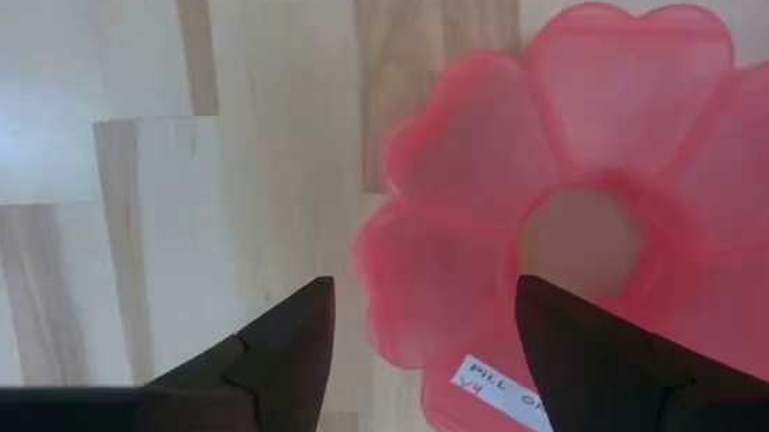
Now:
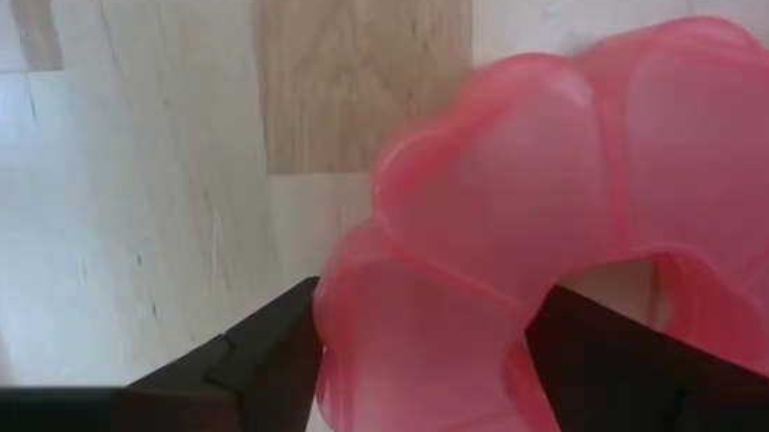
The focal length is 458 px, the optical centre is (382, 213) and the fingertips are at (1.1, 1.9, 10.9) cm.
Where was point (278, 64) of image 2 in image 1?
[376, 114]
